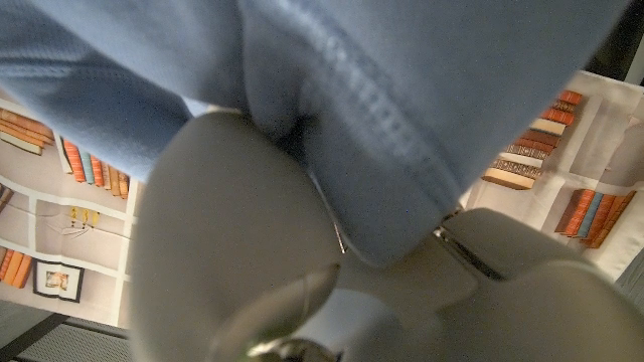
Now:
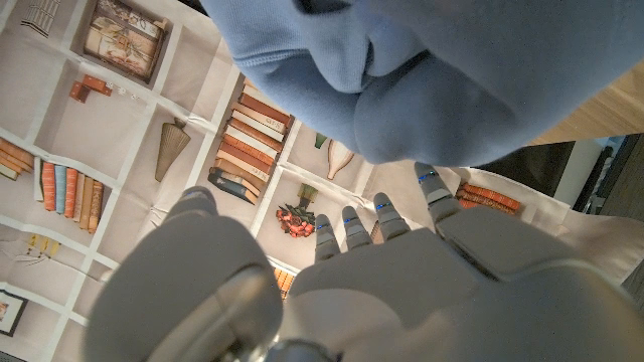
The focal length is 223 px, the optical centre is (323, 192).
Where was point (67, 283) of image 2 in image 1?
[114, 249]
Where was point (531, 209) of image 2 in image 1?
[596, 100]
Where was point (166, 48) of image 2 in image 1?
out of view
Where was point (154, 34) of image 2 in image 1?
out of view
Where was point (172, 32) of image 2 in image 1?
out of view
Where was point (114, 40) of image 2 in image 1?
out of view
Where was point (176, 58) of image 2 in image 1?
out of view
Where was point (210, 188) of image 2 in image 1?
hidden
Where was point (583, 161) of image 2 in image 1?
out of view
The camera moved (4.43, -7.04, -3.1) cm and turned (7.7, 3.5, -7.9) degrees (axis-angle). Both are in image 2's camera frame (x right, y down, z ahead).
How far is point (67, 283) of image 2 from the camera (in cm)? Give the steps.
Match in image 1: (114, 249)
Lens distortion: small, but non-square pixels can throw off triangulation
Depth by eye ≈ 51.0 cm
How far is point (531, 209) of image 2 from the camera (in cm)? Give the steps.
Match in image 1: (596, 100)
Lens distortion: small, but non-square pixels can throw off triangulation
Depth by eye ≈ 54.6 cm
